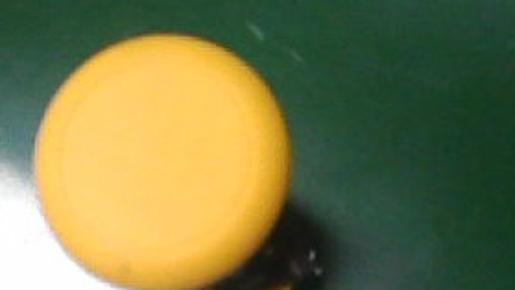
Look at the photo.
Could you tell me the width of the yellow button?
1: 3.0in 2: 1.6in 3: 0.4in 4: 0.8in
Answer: 2
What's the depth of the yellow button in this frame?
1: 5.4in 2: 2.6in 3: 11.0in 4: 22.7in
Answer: 1
